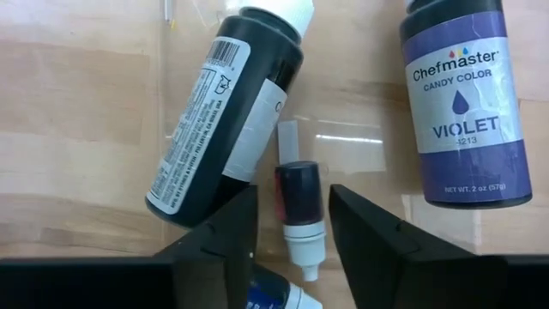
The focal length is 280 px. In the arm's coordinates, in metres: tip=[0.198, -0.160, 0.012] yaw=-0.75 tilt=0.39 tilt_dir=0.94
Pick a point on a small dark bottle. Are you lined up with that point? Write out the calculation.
Small dark bottle: at (298, 206)
Spot straight below the gripper: (299, 200)
Offset right in the picture ~ 0.000 m
Offset up in the picture ~ -0.003 m
Picture right, in the arm's axes = (cos(yaw), sin(yaw)) = (cos(-0.75), sin(-0.75)) = (0.732, -0.682)
Picture up, in the arm's axes = (-sin(yaw), cos(yaw)) = (0.682, 0.732)
Move = offset right * picture right + offset up * picture up = 0.000 * (0.732, -0.682) + (-0.003) * (0.682, 0.732) = (-0.002, -0.002) m
New position = tip + move = (0.198, -0.160) + (-0.002, -0.002) = (0.196, -0.162) m
Distance to move = sqrt((-0.002)**2 + (-0.002)**2) = 0.003 m
Lined up (within 0.02 m)? 0.003 < 0.02, so yes
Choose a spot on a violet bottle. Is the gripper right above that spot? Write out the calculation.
Violet bottle: at (467, 102)
Spot straight below the gripper: (299, 200)
Offset right in the picture ~ 0.061 m
Offset up in the picture ~ 0.036 m
Picture right, in the arm's axes = (cos(yaw), sin(yaw)) = (cos(-0.75), sin(-0.75)) = (0.732, -0.682)
Picture up, in the arm's axes = (-sin(yaw), cos(yaw)) = (0.682, 0.732)
Move = offset right * picture right + offset up * picture up = 0.061 * (0.732, -0.682) + 0.036 * (0.682, 0.732) = (0.069, -0.015) m
New position = tip + move = (0.198, -0.160) + (0.069, -0.015) = (0.267, -0.175) m
Distance to move = sqrt(0.069**2 + (-0.015)**2) = 0.071 m
Lined up (within 0.02 m)? 0.071 >= 0.02, so no
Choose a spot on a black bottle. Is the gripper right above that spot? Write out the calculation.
Black bottle: at (228, 120)
Spot straight below the gripper: (299, 200)
Offset right in the picture ~ -0.024 m
Offset up in the picture ~ 0.028 m
Picture right, in the arm's axes = (cos(yaw), sin(yaw)) = (cos(-0.75), sin(-0.75)) = (0.732, -0.682)
Picture up, in the arm's axes = (-sin(yaw), cos(yaw)) = (0.682, 0.732)
Move = offset right * picture right + offset up * picture up = -0.024 * (0.732, -0.682) + 0.028 * (0.682, 0.732) = (0.002, 0.037) m
New position = tip + move = (0.198, -0.160) + (0.002, 0.037) = (0.200, -0.123) m
Distance to move = sqrt(0.002**2 + 0.037**2) = 0.037 m
Lined up (within 0.02 m)? 0.037 >= 0.02, so no
